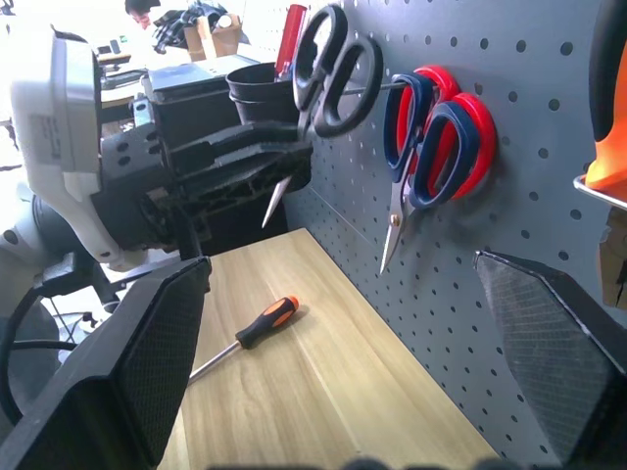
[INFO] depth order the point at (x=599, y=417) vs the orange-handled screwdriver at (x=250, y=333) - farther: The orange-handled screwdriver at (x=250, y=333).
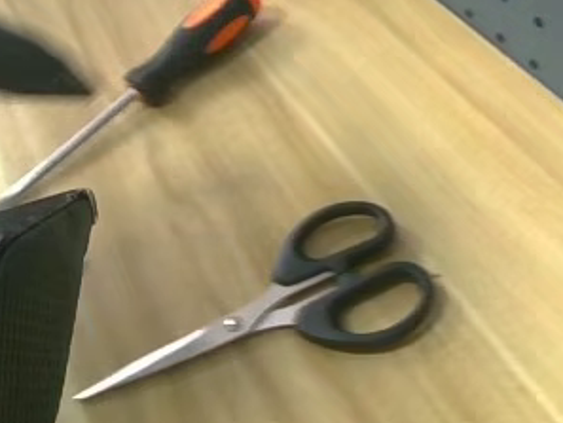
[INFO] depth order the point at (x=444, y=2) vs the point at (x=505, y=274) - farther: The point at (x=444, y=2).
